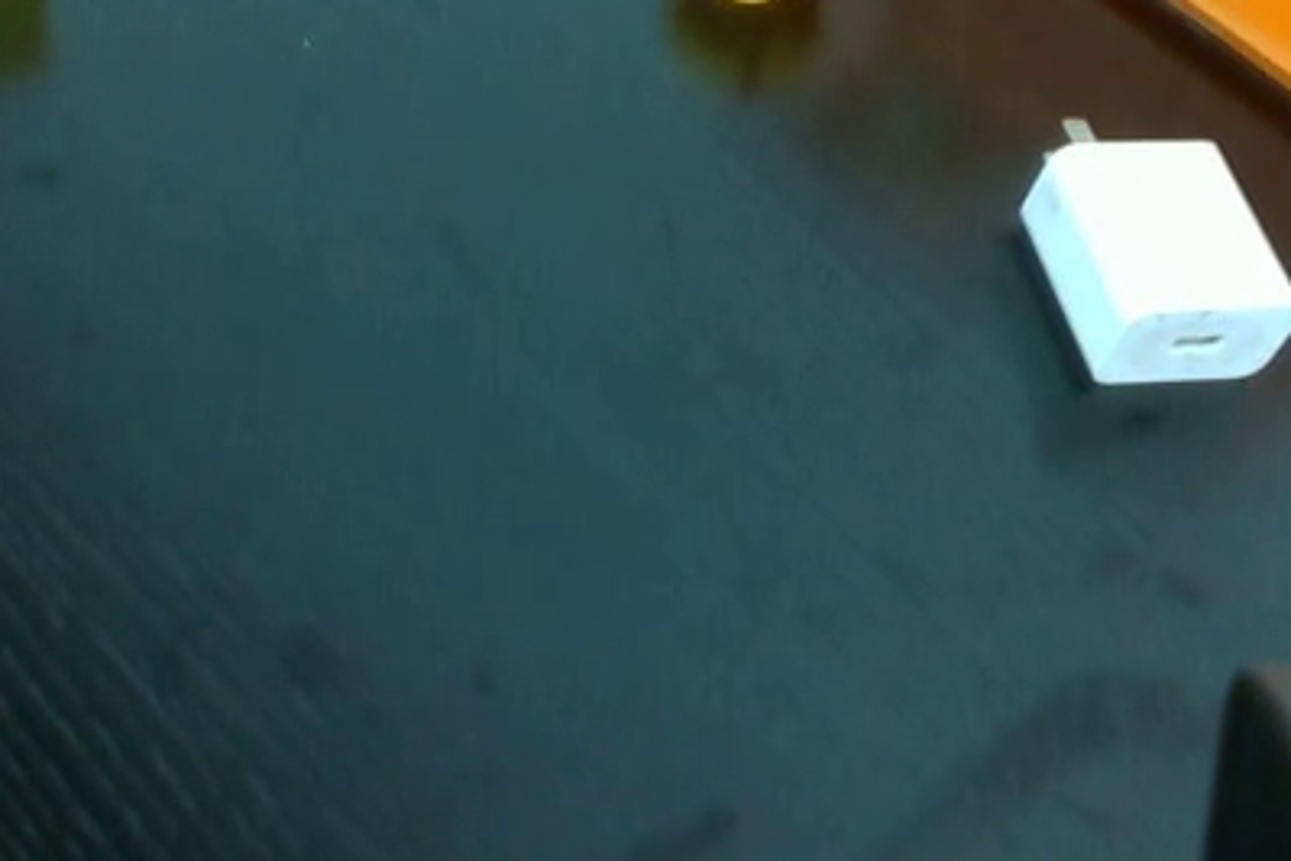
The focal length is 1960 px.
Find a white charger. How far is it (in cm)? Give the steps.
Position in the image: (1159, 263)
Opposite edges: (1093, 137), (1215, 380)
Size in the image = sqrt((1215 - 1093)**2 + (380 - 137)**2) = 272 px
Actual size ~ 6.6 cm
Distance = focal length * actual size / size in the image = 1960 * 6.6 / 272 = 47.6 cm
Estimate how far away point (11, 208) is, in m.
0.427
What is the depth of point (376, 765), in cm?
36.8
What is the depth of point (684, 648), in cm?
40.0
